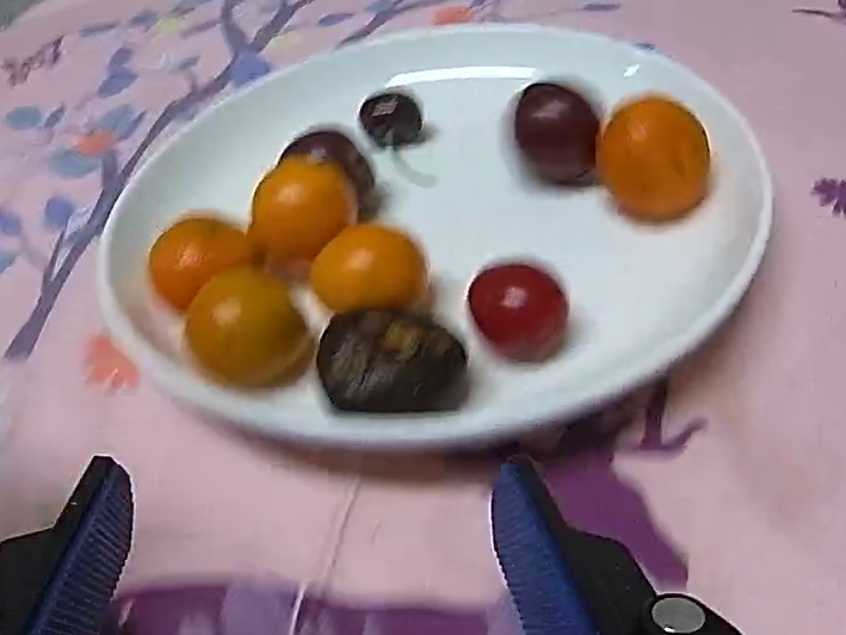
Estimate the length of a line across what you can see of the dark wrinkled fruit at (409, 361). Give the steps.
Real size: about 4.2 cm
Endpoints: (316, 361), (467, 361)
Apparent size = 467 - 316 = 151 px
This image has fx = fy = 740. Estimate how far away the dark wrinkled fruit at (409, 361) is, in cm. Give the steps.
Distance = focal length * real size / apparent size = 740 * 4.2 / 151 = 20.6 cm
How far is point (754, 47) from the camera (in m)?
0.337
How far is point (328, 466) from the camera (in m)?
0.217
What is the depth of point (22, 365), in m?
0.289
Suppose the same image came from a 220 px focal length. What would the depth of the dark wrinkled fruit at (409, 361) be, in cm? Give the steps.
Distance = focal length * real size / apparent size = 220 * 4.2 / 151 = 6.1 cm
